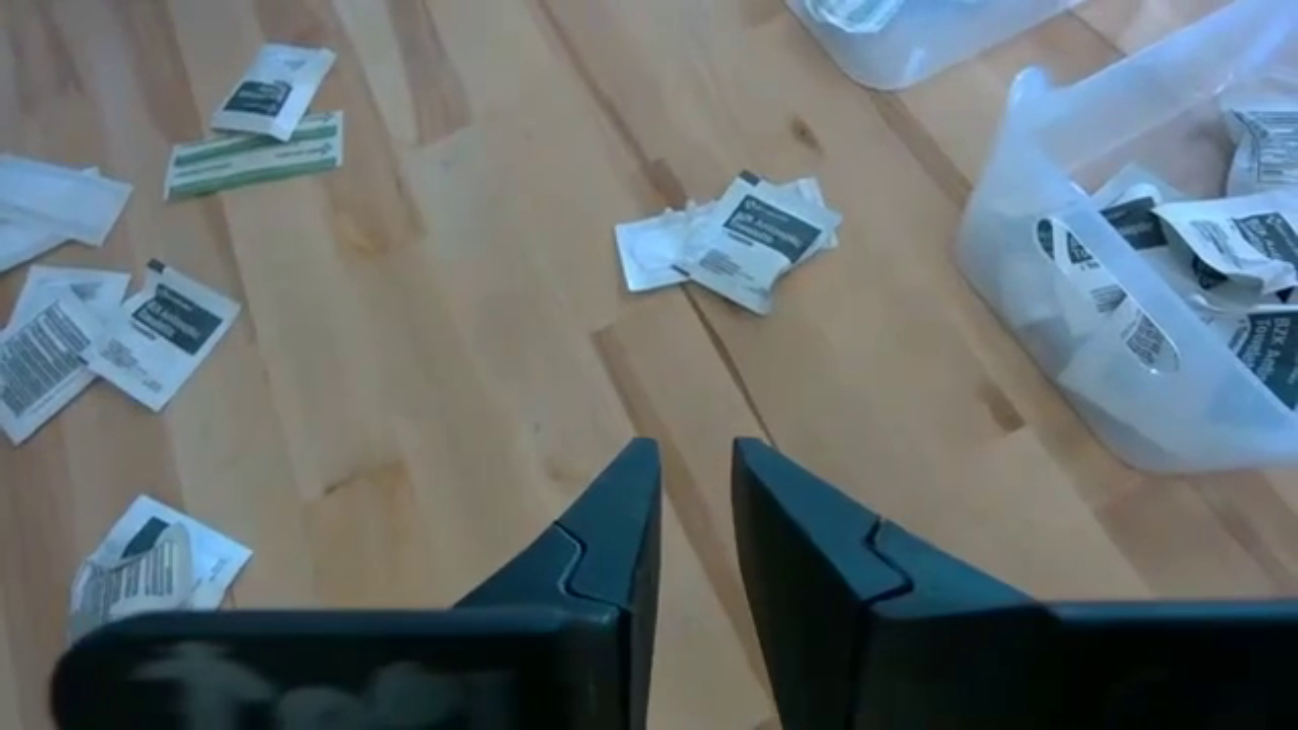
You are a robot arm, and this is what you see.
Query: Would a ruler show the white printed packet at <169, 325> as wider than 10 cm? True or false?
Result: False
